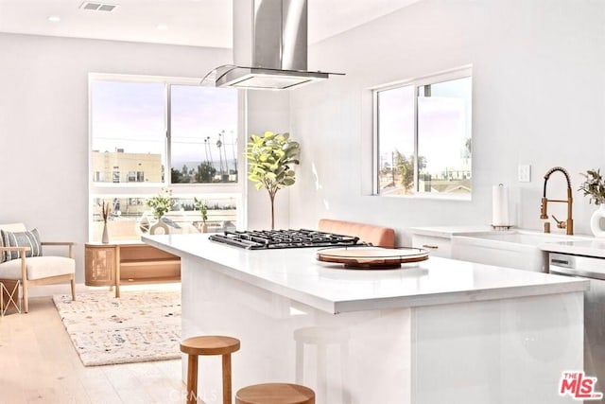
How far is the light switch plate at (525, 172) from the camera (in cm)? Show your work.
Opposite edges: (524, 164), (524, 182)
Real size: about 12.5 cm
Apparent size = 182 - 164 = 18 px
Focal length: about 730 px
Distance from the camera = focal length * real size / apparent size = 730 * 12.5 / 18 = 506.9 cm
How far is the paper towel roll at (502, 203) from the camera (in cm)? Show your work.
Opposite edges: (501, 183), (500, 227)
Real size: about 29.4 cm
Apparent size = sqrt((501 - 500)^2 + (227 - 183)^2) = 44 px
Distance from the camera = focal length * real size / apparent size = 730 * 29.4 / 44 = 487.8 cm
